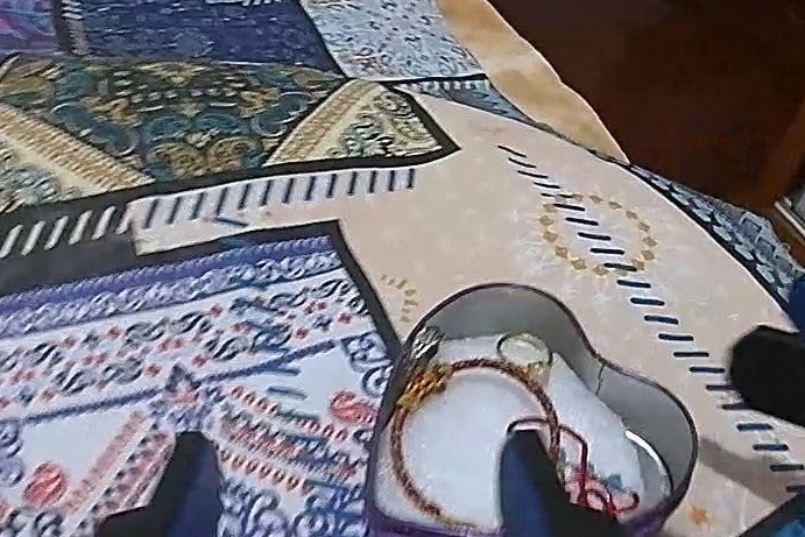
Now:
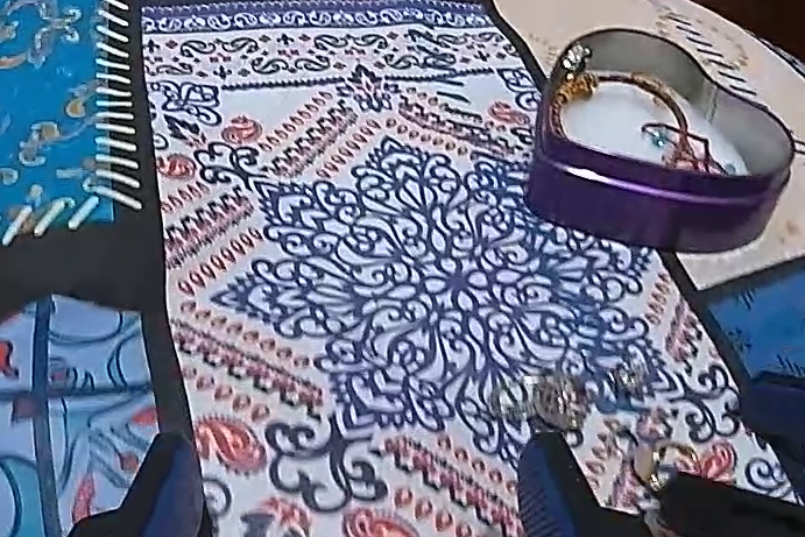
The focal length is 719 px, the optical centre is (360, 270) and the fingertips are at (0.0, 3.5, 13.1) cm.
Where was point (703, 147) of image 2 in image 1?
[580, 450]
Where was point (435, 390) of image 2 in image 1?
out of view
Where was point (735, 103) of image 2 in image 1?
[625, 378]
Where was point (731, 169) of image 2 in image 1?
[614, 484]
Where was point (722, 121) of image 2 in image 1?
[611, 394]
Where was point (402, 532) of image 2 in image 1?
out of view
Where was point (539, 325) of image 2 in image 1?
out of view
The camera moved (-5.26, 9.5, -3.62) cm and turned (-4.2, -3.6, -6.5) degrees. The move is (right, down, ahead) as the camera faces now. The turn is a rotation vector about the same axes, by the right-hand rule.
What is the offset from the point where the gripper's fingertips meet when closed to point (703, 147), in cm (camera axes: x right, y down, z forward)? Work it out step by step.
Same point in image 1: (580, 450)
Lens distortion: too large to triangulate
Depth ≈ 24.6 cm
Right of the camera ≈ 12.9 cm
Down from the camera ≈ -4.6 cm
From the fingertips = (right, down, depth) − fingertips = (12.9, -4.6, 24.6) − (0.0, 3.5, 13.1) = (12.9, -8.1, 11.5) cm
Is that point where the fingertips would close? no
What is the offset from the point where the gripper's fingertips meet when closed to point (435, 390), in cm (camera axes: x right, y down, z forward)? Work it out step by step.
Same point in image 1: out of view, so can't triangulate
Depth ≈ 19.5 cm
Right of the camera = (x − centre x) × depth ÷ focal length = (435 − 360) × 19.5 ÷ 719 = 2.0 cm
Down from the camera = (y − centre y) × depth ÷ focal length = (390 − 270) × 19.5 ÷ 719 = 3.3 cm
From the fingertips = (right, down, depth) − fingertips = (2.0, 3.3, 19.5) − (0.0, 3.5, 13.1) = (2.0, -0.2, 6.4) cm
Is that point where the fingertips would close? no
